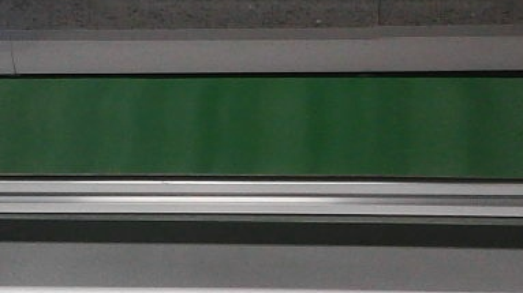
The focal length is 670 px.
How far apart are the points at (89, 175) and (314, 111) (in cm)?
15.2
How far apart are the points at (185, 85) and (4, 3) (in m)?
0.288
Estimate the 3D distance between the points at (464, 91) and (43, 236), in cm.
29.5
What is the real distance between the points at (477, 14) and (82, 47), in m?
0.395
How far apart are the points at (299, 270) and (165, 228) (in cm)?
9.8
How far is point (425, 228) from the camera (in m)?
0.430
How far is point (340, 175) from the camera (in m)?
0.358
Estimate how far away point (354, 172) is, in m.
0.357
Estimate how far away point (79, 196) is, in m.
0.369
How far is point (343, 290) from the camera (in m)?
0.375
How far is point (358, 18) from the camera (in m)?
0.651
